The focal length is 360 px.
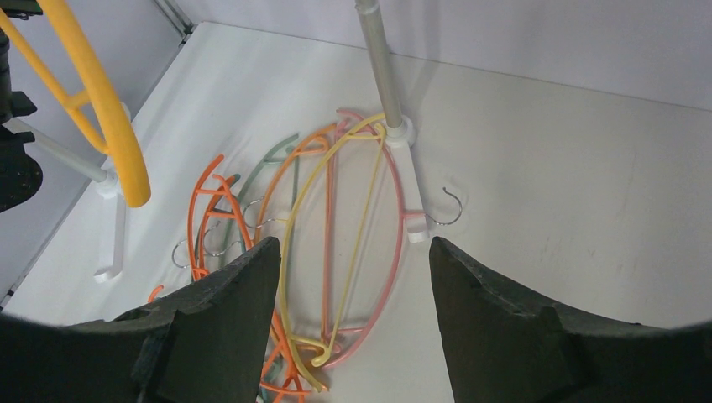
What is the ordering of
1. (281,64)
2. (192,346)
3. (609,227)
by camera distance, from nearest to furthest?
(192,346) → (609,227) → (281,64)

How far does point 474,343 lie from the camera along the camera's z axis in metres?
0.094

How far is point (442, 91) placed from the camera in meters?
0.608

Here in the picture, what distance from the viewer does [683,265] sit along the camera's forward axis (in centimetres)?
44.2

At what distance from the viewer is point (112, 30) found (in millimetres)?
723

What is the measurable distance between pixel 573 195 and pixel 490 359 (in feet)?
1.637

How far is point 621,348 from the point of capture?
4.5cm

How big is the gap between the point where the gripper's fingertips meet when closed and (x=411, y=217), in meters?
0.378

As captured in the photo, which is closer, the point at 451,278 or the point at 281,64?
the point at 451,278

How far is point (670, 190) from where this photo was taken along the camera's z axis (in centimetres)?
47.8

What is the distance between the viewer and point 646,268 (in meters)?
0.449

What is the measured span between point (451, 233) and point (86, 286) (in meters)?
0.608

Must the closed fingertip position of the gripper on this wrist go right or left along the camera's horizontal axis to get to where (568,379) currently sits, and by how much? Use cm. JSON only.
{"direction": "right", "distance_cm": 3.4}

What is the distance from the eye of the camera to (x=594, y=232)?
1.567 ft

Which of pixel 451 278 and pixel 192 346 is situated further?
pixel 451 278

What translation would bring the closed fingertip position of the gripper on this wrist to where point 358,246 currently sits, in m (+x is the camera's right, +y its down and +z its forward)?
(0.001, 0.049, 0.387)

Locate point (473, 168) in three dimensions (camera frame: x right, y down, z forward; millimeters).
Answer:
(173, -50, 545)

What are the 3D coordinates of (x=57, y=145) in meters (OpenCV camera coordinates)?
(-0.466, -0.087, 0.553)

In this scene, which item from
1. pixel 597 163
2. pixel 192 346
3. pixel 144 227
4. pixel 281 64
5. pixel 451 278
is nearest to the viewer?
pixel 192 346

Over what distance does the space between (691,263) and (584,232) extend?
0.120 metres

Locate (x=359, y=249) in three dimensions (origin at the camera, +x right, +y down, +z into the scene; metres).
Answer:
(0.001, 0.071, 0.534)

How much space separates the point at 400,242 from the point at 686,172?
1.295 ft

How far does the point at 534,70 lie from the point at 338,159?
1.141 feet

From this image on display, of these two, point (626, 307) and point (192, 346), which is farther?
point (626, 307)

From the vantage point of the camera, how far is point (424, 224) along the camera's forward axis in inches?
20.09

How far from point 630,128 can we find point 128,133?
0.617 meters

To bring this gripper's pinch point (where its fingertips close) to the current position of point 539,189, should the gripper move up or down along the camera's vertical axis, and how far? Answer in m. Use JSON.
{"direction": "up", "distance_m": 0.034}
